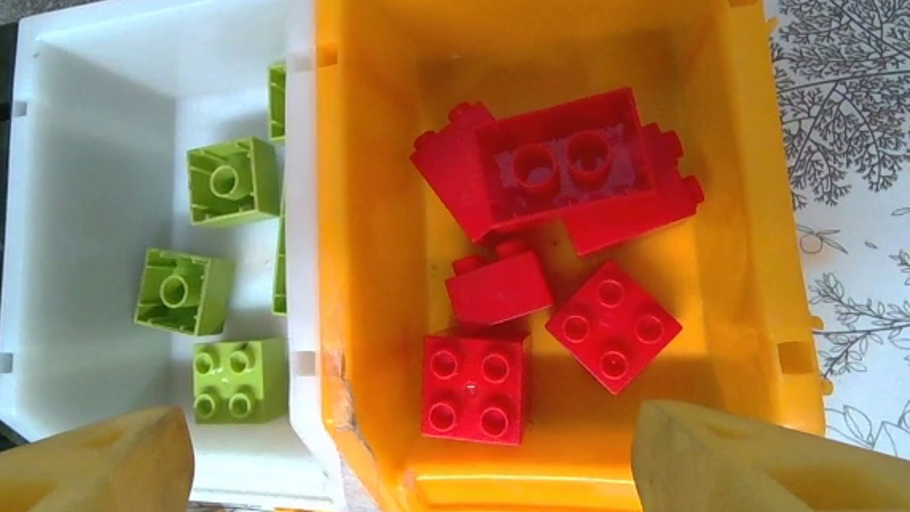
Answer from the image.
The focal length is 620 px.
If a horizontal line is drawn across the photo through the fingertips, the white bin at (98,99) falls above it.
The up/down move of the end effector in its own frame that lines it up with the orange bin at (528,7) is 4 centimeters up.
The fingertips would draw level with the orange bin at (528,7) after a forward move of 15 centimeters.
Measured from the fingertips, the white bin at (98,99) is 21 centimeters away.
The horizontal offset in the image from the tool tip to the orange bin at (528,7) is 4 centimeters right.
